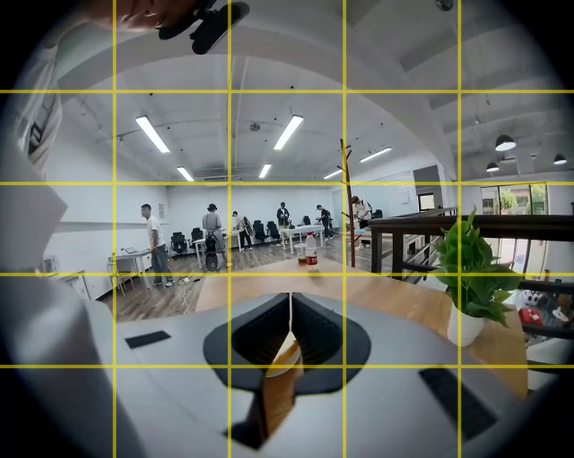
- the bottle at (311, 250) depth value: 0.77 m.
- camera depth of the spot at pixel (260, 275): 0.78 m.
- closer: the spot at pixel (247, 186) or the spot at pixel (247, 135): The spot at pixel (247, 135).
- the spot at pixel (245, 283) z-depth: 0.69 m.
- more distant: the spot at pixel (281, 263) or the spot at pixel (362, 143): The spot at pixel (362, 143).
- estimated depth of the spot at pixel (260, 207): 5.99 m.
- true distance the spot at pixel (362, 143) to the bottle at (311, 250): 5.70 m.
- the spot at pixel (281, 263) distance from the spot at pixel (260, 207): 5.31 m.
